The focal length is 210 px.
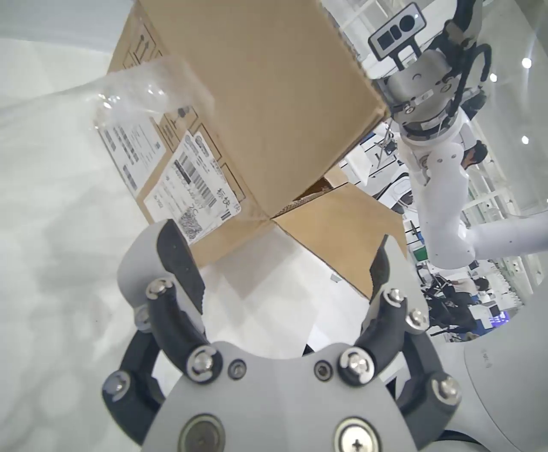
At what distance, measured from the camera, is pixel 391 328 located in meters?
0.069

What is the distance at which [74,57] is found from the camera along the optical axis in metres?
0.260

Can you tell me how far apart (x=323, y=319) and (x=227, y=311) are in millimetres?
1428

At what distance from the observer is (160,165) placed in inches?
8.28

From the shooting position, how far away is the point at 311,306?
41.3 centimetres

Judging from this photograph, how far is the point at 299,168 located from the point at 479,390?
488mm

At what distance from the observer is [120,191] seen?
244mm

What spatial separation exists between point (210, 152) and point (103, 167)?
6.80 inches

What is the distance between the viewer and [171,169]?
204mm

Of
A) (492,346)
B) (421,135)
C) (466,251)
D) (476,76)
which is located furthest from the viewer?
(466,251)

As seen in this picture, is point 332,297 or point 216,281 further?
point 332,297

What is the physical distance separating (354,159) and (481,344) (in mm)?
1547

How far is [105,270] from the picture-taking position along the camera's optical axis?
199 millimetres

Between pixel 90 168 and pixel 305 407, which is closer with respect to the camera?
pixel 305 407

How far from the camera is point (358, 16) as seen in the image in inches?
163.74

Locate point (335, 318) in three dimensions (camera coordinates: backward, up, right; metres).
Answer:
(-1.614, -0.741, 0.442)

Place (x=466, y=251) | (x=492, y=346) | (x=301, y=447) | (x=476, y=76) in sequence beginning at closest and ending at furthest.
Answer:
1. (x=301, y=447)
2. (x=476, y=76)
3. (x=492, y=346)
4. (x=466, y=251)

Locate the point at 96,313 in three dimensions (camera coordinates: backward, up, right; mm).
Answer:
(-179, -81, -170)

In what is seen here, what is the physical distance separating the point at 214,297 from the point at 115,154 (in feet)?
0.722

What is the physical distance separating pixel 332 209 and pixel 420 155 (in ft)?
0.673

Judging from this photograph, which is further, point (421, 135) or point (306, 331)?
point (306, 331)

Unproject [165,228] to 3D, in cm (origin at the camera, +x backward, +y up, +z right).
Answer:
(-9.3, -0.1, -5.2)

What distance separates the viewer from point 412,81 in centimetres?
20.9
